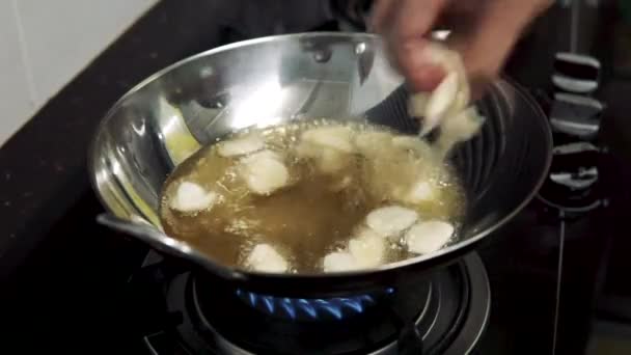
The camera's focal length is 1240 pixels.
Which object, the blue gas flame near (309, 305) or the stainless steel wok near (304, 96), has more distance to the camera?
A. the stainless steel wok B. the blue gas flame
A
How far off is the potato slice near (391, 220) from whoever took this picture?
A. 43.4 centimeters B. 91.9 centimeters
B
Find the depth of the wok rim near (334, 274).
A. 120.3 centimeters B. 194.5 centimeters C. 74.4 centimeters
C
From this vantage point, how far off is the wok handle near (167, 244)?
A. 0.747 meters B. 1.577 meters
A
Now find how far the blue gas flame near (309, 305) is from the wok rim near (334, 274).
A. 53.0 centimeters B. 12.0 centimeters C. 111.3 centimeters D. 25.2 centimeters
B
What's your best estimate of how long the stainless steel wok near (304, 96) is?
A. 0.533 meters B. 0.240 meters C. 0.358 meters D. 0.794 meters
C
